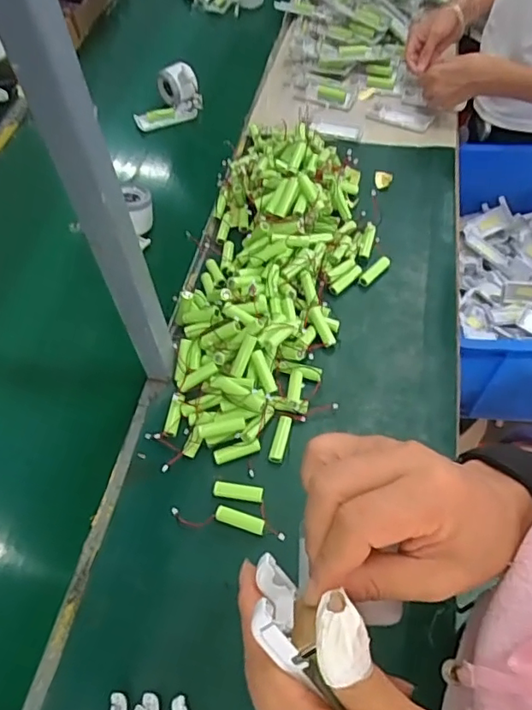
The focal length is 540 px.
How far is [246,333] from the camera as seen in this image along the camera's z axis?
0.60 m

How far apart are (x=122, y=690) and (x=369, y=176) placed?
0.71 meters

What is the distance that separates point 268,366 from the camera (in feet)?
1.97

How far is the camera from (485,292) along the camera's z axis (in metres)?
0.90

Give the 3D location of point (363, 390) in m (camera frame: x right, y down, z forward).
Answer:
(0.109, 0.040, 0.610)

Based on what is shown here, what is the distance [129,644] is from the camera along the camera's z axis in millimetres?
483

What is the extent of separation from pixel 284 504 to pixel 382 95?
74.3 centimetres

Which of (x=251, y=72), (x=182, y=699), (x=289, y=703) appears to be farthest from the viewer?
(x=251, y=72)

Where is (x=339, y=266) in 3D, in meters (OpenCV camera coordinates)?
(0.096, -0.114, 0.702)

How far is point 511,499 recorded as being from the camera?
26.5 centimetres

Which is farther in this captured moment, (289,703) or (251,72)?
(251,72)

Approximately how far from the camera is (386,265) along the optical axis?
2.318 feet

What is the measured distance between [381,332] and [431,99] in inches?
17.25

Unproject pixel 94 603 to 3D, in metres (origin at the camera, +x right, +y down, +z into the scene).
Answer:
(-0.161, 0.234, 0.511)

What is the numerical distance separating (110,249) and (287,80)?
2.276 ft

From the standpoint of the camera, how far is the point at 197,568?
1.701 feet

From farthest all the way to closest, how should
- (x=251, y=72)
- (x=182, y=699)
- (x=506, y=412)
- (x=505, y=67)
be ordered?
(x=251, y=72) > (x=506, y=412) > (x=505, y=67) > (x=182, y=699)

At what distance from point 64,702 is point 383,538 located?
0.39 m

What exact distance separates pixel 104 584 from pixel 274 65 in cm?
94.5

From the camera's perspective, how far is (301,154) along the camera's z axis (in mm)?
768

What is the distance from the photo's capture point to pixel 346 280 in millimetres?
697

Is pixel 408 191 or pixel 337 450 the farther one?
pixel 408 191

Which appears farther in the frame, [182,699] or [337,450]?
[182,699]
